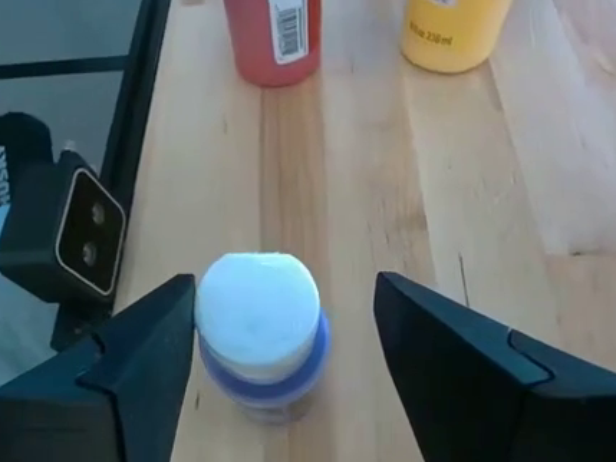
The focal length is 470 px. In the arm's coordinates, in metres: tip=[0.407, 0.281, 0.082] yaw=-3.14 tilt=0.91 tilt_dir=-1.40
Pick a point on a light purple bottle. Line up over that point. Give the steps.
Light purple bottle: pixel (262, 335)
Going straight down, the gripper lands at: (298, 294)
Offset right in the picture ≈ -0.006 m
Offset up in the picture ≈ -0.012 m
Picture right, in the arm's axes = (cos(yaw), sin(yaw)) = (cos(-3.14), sin(-3.14)) = (-1.000, -0.002)
Picture up, in the arm's axes = (-sin(yaw), cos(yaw)) = (0.002, -1.000)
Move = offset right · picture right + offset up · picture up = -0.006 · (-1.000, -0.002) + (-0.012) · (0.002, -1.000) = (0.006, 0.012) m
New position = tip + move = (0.407, 0.281) + (0.006, 0.012) = (0.413, 0.293) m
Distance to move = √(0.006² + 0.012²) = 0.013 m
Lined up already (within 0.02 m)? 0.013 < 0.02, so yes
